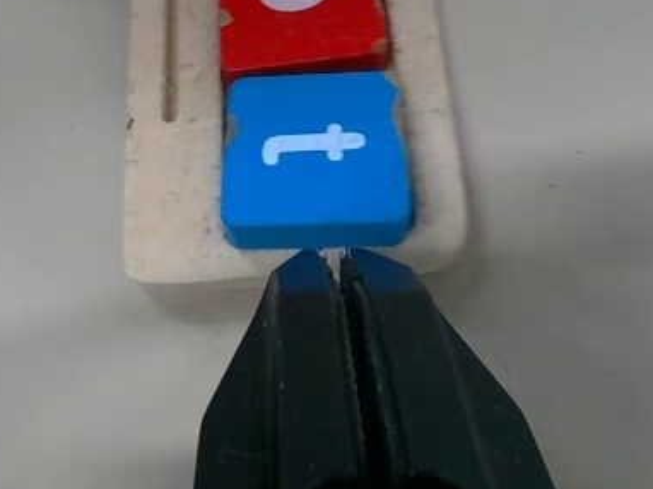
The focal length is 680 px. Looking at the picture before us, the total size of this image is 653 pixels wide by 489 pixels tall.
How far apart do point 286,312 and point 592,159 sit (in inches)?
2.80

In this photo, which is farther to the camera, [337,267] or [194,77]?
[194,77]

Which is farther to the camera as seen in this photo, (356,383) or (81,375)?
(81,375)

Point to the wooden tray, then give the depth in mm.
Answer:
(158, 48), 130 mm

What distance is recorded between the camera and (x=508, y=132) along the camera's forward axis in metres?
0.123

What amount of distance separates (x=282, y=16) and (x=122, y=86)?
0.035 meters

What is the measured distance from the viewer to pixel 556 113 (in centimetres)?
12.4

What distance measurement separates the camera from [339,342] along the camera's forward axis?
0.073 metres

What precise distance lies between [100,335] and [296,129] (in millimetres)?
50

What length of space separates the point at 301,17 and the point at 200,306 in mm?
56

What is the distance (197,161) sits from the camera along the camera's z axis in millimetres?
123

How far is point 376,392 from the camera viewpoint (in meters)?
0.068

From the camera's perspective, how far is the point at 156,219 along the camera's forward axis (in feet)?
0.395

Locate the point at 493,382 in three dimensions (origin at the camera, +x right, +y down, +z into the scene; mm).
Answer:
(17, 15, 74)

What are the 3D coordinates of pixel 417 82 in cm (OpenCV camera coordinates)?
(1.7, -3.0, 12.5)

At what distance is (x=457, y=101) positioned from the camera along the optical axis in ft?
0.410

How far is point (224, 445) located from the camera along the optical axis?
0.211 feet

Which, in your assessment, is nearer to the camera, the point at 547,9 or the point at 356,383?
the point at 356,383
